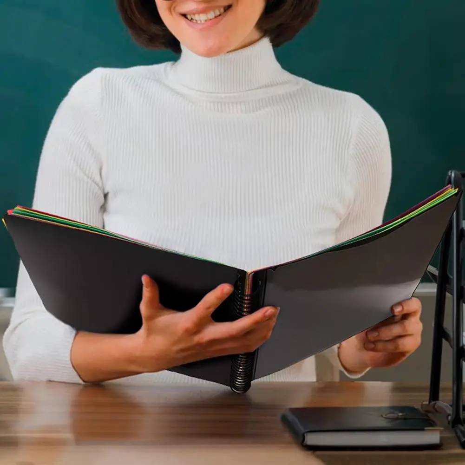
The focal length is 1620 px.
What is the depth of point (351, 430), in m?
1.578
